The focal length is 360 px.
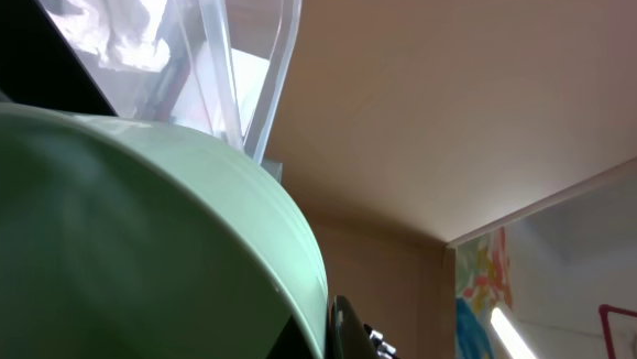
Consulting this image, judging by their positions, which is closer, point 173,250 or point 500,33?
point 173,250

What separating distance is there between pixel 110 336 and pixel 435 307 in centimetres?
103.5

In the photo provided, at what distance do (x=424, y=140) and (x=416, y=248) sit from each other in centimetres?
49.3

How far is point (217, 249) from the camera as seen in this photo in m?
0.12

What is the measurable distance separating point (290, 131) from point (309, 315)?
0.73 meters

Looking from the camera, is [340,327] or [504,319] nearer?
[340,327]

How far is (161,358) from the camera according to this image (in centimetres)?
13.6

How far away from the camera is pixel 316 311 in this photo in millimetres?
74

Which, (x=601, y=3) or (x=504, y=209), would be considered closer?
(x=601, y=3)

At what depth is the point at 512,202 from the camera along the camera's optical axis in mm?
869

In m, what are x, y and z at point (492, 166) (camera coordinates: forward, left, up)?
(0.761, -0.376, 0.027)

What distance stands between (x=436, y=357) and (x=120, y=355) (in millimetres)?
1015

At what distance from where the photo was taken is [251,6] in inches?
12.91

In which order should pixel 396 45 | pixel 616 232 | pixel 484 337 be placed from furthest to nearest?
pixel 616 232, pixel 484 337, pixel 396 45

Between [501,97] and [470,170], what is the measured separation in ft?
0.77

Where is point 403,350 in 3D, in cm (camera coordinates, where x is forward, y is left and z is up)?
(96.4, -23.3, -47.1)

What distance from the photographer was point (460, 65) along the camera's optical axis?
548 millimetres

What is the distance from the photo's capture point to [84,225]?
11.8cm

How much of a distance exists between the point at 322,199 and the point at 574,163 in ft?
2.04

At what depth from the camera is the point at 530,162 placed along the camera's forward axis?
723 mm

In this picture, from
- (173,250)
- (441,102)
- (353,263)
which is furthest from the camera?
(353,263)

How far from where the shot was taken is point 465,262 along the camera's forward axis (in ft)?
5.64

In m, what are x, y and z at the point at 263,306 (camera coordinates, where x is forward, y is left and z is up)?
(0.126, 0.019, -0.045)
